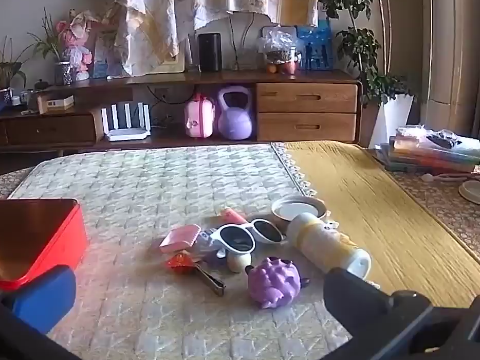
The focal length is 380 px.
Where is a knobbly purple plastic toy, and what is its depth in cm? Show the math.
Location: (274, 283)
Edges: (247, 287), (299, 277)
Span in the image = sqrt((299 - 247)**2 + (287 - 277)**2) = 53 px
Physical span ~ 5.0 cm
Depth = focal length * physical span / span in the image = 380 * 5.0 / 53 = 35.8 cm
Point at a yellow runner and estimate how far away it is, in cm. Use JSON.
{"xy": [413, 250], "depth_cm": 42.5}
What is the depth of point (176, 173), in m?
0.699
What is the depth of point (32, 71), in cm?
216.7
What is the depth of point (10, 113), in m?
2.009
